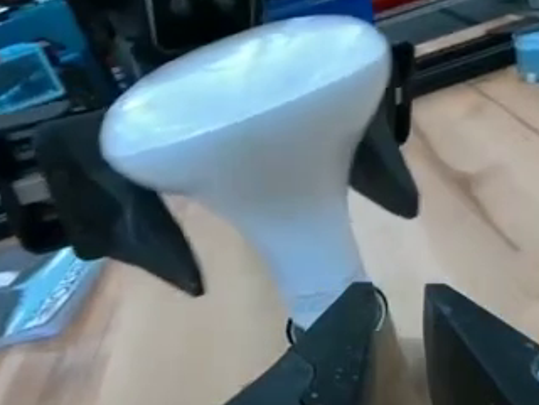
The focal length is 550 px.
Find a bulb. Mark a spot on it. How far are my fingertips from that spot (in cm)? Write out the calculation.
Where the fingertips would meet: at (402, 294), depth ≈ 10.9 cm
Bulb: at (234, 129), depth ≈ 13.6 cm
Forward = object depth − fingertip depth = 13.6 − 10.9 = 2.7 cm
Right of the fingertips ≈ -3.9 cm
Down from the fingertips ≈ -3.6 cm
Total distance = √(forward² + right² + down²) = √(2.7² + (-3.9)² + (-3.6)²) = 6.0 cm
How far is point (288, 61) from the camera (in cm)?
14.2
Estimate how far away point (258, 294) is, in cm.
35.2
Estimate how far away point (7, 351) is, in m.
0.37
